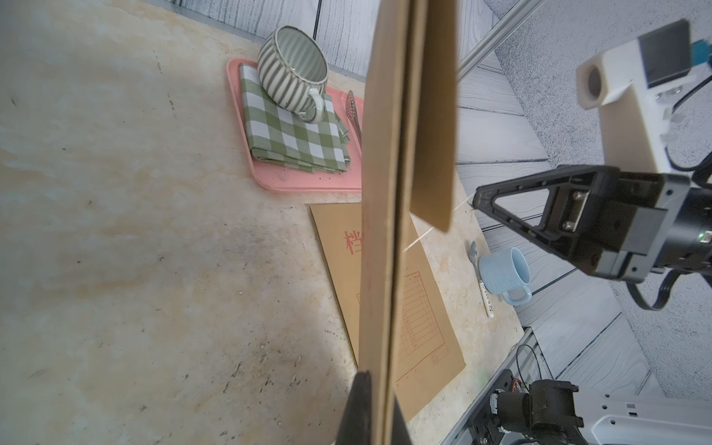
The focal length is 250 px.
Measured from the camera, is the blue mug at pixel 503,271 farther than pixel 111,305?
yep
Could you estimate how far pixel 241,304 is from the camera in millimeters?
291 millimetres
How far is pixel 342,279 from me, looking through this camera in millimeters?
382 millimetres
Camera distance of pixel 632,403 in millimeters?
329 millimetres
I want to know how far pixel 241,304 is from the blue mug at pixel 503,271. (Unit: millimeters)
579 millimetres
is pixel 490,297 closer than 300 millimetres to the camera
nope
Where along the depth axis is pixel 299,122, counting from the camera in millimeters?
437 millimetres
